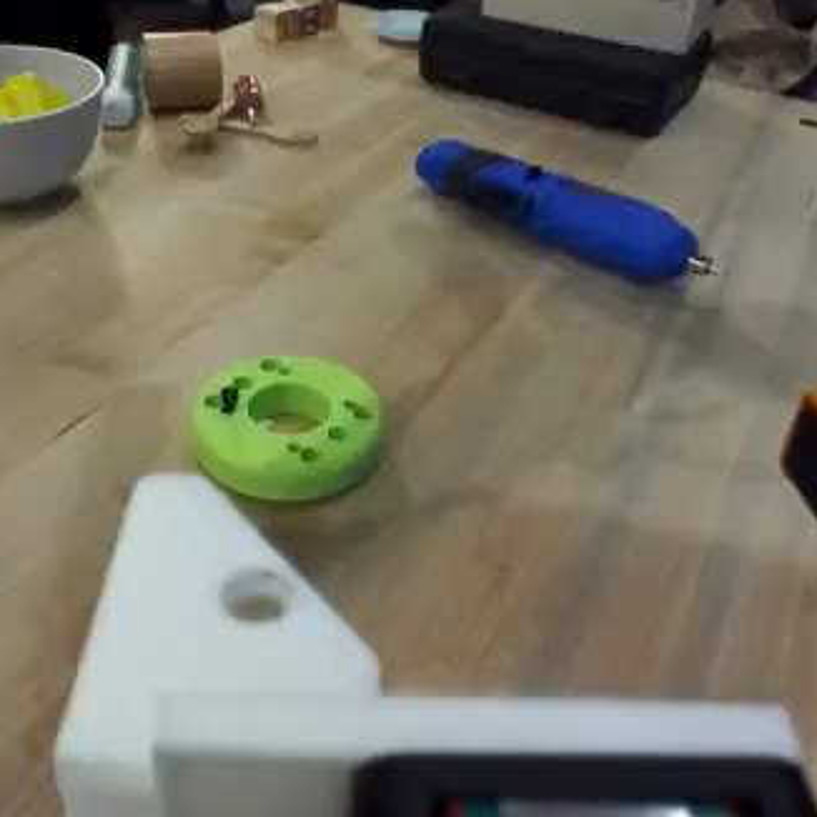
Input: How long do you think the blue screwdriver is? (in m)
Output: About 0.212m.
Input: In this image, is the blue screwdriver narrower than 0.067m? True or false?
Output: True.
Input: Which has more distance from the camera: the bare white empty holder or the black box?
Output: The black box.
Input: depth of the blue screwdriver
(in m)
Output: About 0.578m.
